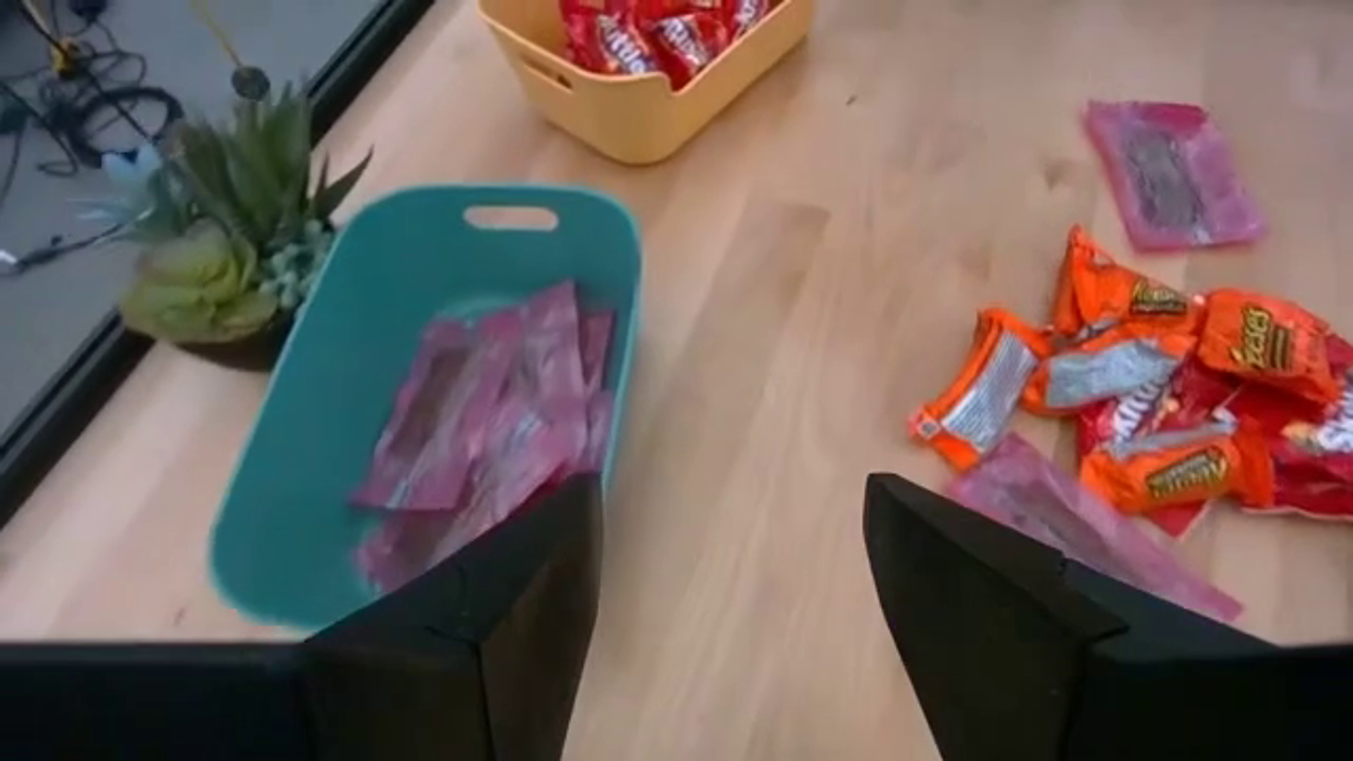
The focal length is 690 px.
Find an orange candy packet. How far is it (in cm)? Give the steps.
Position in the image: (1153, 472)
Opposite edges: (1174, 433), (1179, 502)
Apparent size = sqrt((1179 - 1174)^2 + (502 - 433)^2) = 69 px
True size: about 3.0 cm
Distance = focal length * true size / apparent size = 690 * 3.0 / 69 = 30.0 cm
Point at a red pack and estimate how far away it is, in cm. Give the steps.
Position in the image: (607, 45)
Opposite edges: (567, 38), (645, 38)
Apparent size = 645 - 567 = 78 px
True size: about 4.8 cm
Distance = focal length * true size / apparent size = 690 * 4.8 / 78 = 42.5 cm
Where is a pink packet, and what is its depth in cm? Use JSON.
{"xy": [1187, 208], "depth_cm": 37.6}
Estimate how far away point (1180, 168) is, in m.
0.39
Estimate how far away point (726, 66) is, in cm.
40.5
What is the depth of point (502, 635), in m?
0.06
